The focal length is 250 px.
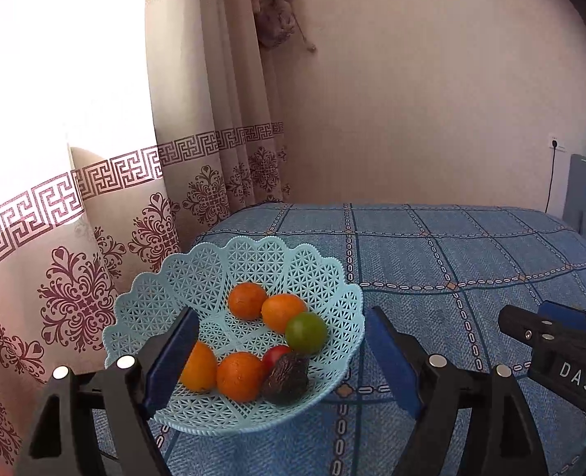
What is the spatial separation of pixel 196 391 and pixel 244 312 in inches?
3.39

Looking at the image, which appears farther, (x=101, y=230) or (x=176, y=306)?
(x=101, y=230)

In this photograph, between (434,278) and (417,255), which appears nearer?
(434,278)

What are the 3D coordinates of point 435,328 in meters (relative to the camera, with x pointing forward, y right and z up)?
(0.205, 0.138, -0.086)

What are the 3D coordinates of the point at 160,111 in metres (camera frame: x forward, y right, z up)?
(0.410, -0.261, 0.258)

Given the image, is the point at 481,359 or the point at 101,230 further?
the point at 101,230

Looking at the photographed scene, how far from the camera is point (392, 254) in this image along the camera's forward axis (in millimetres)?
322

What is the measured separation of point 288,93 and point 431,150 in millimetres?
669

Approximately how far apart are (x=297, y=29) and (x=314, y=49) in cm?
12.4

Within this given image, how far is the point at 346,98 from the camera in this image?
93.4cm

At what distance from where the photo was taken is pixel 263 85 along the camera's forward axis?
0.658 meters

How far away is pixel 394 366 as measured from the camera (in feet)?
0.259

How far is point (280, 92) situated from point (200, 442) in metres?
1.139

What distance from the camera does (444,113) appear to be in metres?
0.866

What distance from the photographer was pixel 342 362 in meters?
0.145

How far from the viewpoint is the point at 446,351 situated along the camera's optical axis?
0.590 feet

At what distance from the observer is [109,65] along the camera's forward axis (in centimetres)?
22.4
